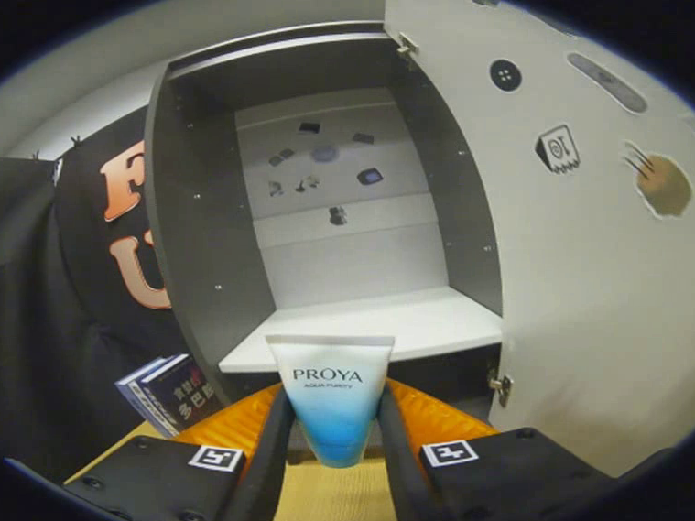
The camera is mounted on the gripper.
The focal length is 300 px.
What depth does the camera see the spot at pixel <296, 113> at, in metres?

Approx. 0.647 metres

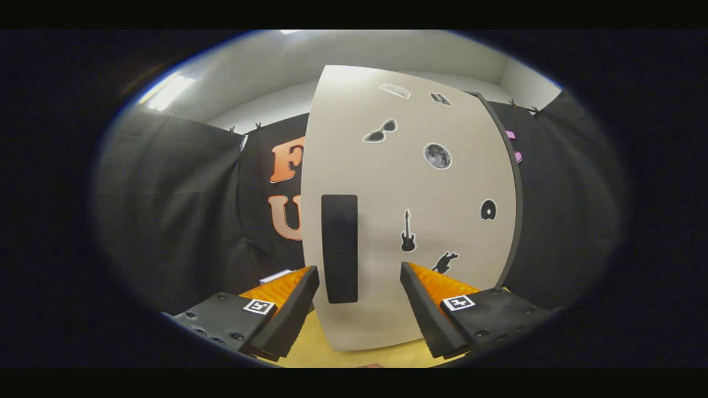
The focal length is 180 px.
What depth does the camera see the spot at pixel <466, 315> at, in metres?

Approx. 0.061 metres

